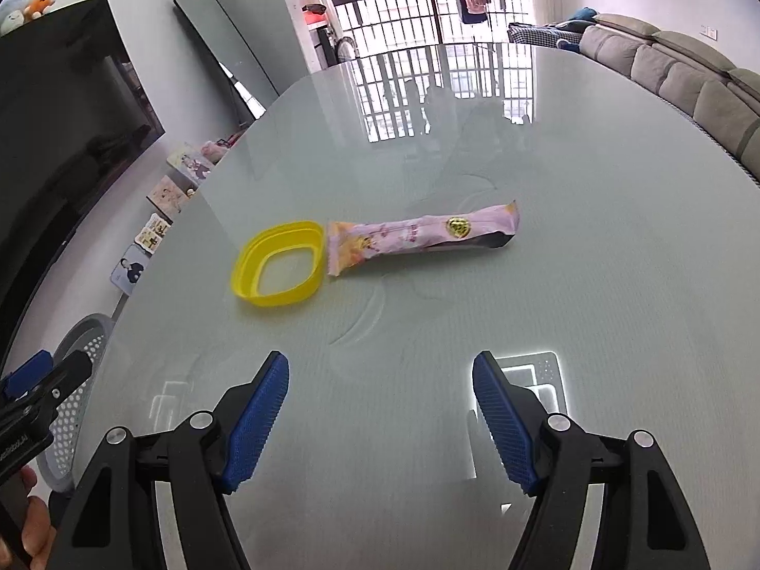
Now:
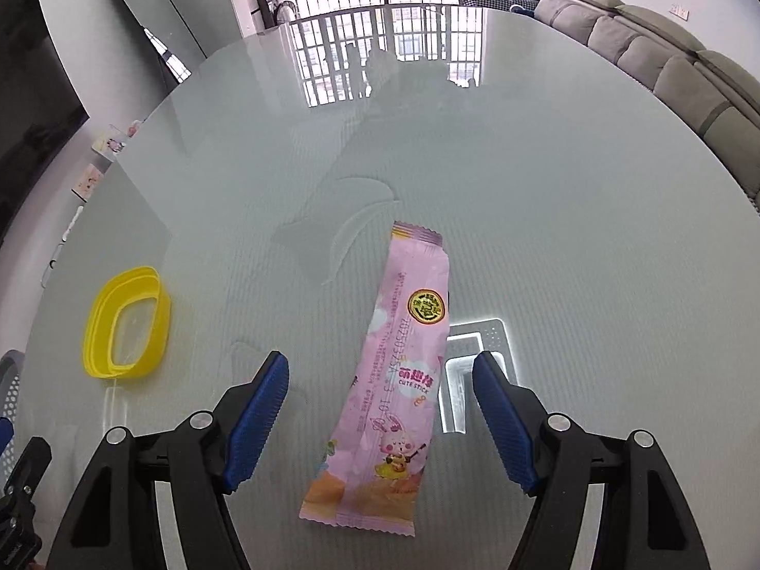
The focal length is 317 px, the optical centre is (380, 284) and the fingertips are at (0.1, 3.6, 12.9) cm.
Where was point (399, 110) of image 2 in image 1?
[458, 147]
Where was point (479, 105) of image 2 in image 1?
[534, 141]
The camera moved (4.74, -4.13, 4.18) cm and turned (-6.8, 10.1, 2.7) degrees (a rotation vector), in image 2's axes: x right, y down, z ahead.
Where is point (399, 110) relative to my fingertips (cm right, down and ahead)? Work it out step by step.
Same point in image 1: (458, 147)
Lens distortion: too large to triangulate
Depth by eye ≈ 25.5 cm
Right of the camera ≈ 1.7 cm
Down from the camera ≈ -15.8 cm
Offset = (right, down, depth) - fingertips = (1.7, -15.8, 25.5) - (0.1, 3.6, 12.9) = (1.6, -19.4, 12.6) cm
If I closed now, would that point be between the fingertips? no
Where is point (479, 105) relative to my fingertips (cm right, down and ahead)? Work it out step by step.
Same point in image 1: (534, 141)
Lens distortion: too large to triangulate
Depth by eye ≈ 25.3 cm
Right of the camera ≈ 9.4 cm
Down from the camera ≈ -16.9 cm
Offset = (right, down, depth) - fingertips = (9.4, -16.9, 25.3) - (0.1, 3.6, 12.9) = (9.3, -20.5, 12.4) cm
If I closed now, would that point be between the fingertips? no
